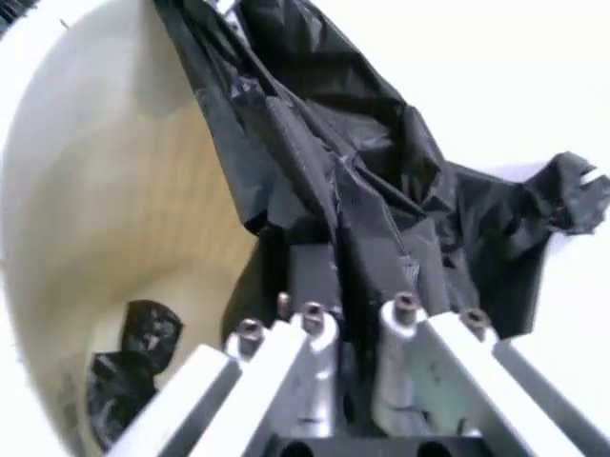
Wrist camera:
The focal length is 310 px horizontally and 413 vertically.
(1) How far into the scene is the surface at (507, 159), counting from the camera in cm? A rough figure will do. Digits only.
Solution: 39
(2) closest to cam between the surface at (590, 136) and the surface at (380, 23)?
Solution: surface at (590, 136)
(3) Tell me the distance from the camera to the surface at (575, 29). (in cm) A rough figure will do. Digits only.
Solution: 35
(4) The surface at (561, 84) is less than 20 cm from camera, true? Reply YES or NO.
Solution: NO
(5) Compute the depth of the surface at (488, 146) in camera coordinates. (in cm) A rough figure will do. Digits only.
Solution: 40
